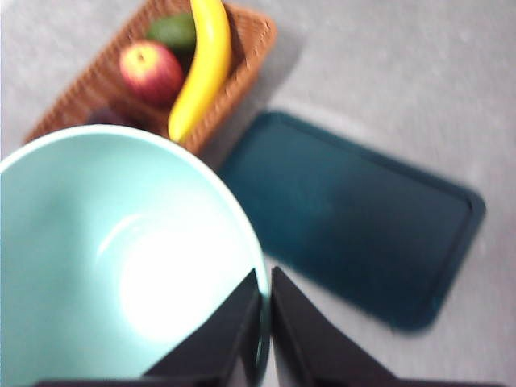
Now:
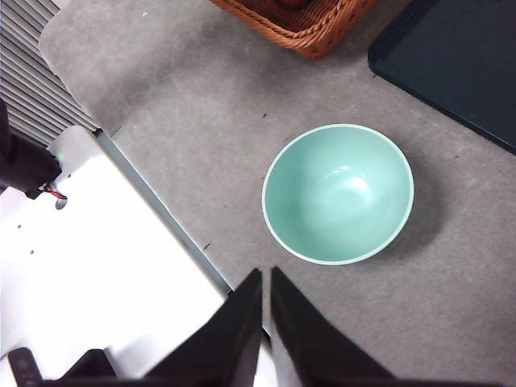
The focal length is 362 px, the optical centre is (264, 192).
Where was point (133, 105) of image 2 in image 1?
out of view
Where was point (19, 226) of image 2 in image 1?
out of view
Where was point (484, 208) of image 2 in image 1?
hidden
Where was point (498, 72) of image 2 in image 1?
[305, 219]
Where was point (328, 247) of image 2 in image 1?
out of view
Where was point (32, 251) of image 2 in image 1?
out of view
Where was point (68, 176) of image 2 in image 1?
out of view
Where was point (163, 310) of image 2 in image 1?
out of view
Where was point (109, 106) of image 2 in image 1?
out of view
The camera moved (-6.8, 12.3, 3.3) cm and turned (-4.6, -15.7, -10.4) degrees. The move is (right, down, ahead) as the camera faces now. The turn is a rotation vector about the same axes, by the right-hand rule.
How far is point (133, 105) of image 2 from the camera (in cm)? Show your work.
Same point in image 1: out of view, so can't triangulate
Estimated depth ≈ 48.7 cm
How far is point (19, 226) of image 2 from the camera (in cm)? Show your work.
Same point in image 1: out of view, so can't triangulate
Estimated depth ≈ 47.8 cm
